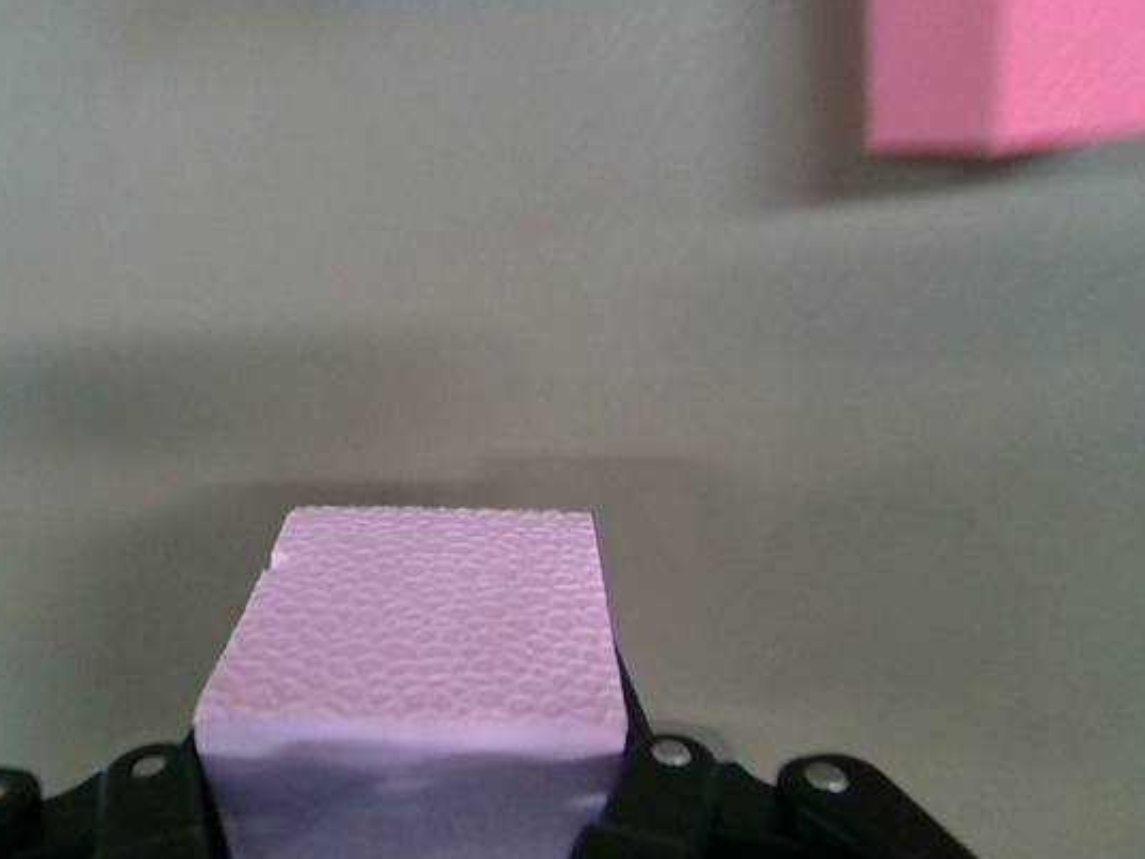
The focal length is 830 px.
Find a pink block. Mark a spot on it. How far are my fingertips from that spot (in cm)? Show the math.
Where the fingertips would meet: pixel (435, 672), depth ≈ 16.4 cm
Pink block: pixel (411, 714), depth ≈ 11.1 cm
Forward = object depth − fingertip depth = 11.1 − 16.4 = -5.3 cm
Right of the fingertips ≈ 0.0 cm
Down from the fingertips ≈ -1.3 cm
Distance = √(forward² + right² + down²) = √((-5.3)² + 0.0² + (-1.3)²) = 5.5 cm
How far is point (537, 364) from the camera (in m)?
0.228
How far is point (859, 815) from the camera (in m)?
0.099
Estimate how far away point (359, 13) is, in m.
0.205
